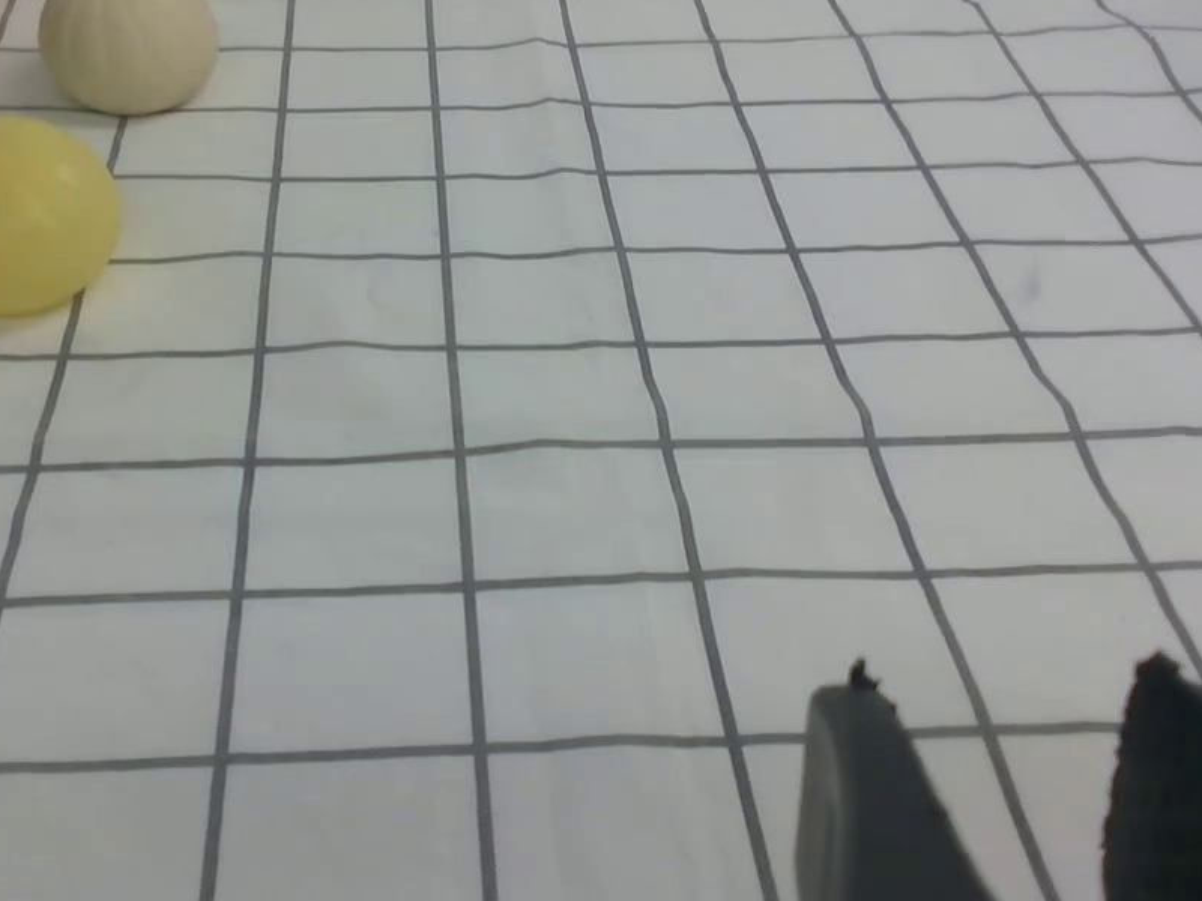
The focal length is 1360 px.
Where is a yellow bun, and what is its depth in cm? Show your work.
Pixel: (2, 194)
Edges: (5, 117), (5, 316)
Span in pixels = 316 - 117 = 199 px
True span ≈ 4.9 cm
Depth = focal length * true span / span in pixels = 1360 * 4.9 / 199 = 33.5 cm
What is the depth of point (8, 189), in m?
0.326
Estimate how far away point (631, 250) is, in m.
0.370
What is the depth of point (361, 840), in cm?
23.9
